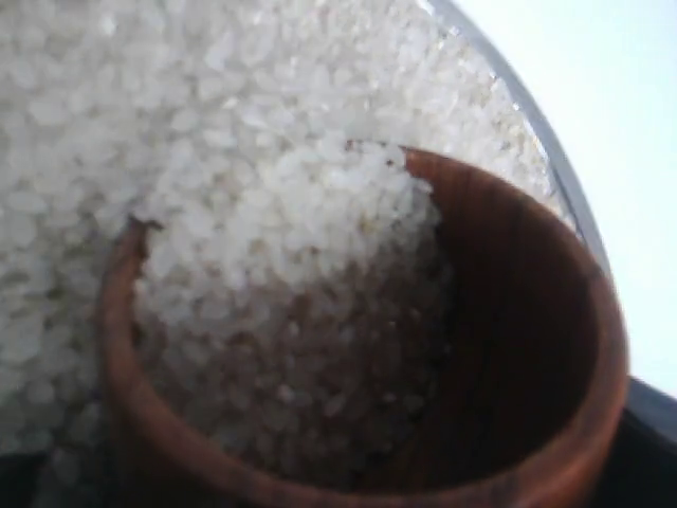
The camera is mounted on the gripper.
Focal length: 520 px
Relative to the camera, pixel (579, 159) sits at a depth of 20.7 cm.
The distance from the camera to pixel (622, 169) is 21.9 cm.
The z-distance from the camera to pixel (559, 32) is 21.1 cm.
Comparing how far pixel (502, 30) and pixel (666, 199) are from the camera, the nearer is pixel (502, 30).
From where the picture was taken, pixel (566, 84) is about 20.9 cm away.
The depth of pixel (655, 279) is 22.0 cm.
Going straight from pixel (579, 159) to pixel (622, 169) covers 2.6 cm.
